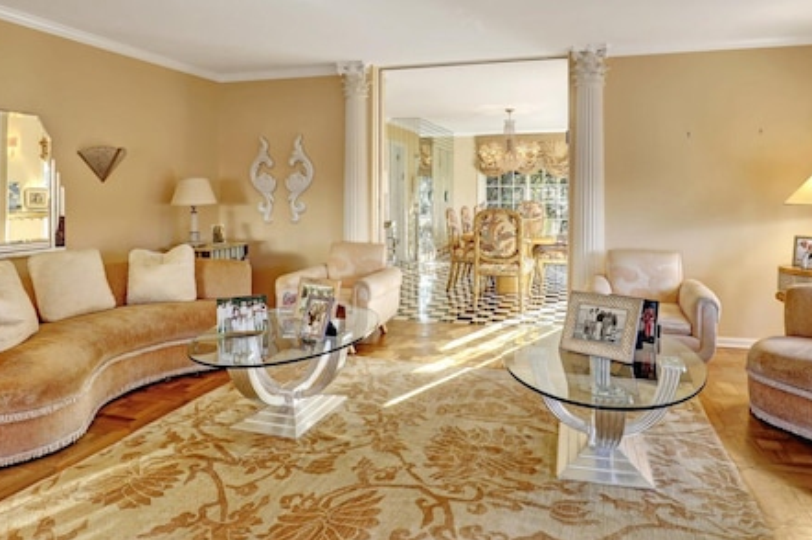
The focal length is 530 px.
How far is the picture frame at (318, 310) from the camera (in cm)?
291.6
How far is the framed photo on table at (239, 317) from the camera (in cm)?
285.1
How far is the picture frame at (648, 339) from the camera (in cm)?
241.4
